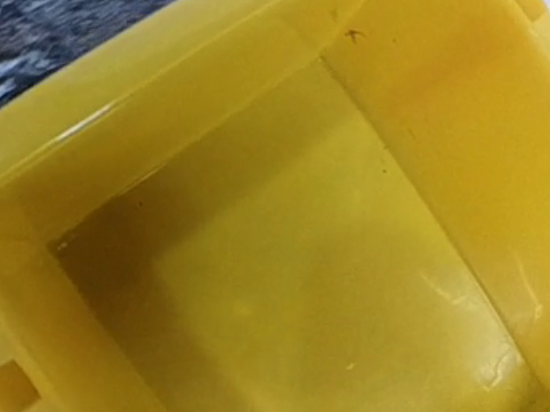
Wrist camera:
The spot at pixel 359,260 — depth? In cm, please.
roughly 16.1 centimeters
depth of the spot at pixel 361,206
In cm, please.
roughly 16.3 centimeters
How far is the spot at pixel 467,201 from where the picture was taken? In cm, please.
roughly 15.1 centimeters
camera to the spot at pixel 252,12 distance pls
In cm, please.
roughly 9.2 centimeters
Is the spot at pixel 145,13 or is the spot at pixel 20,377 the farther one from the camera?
the spot at pixel 145,13
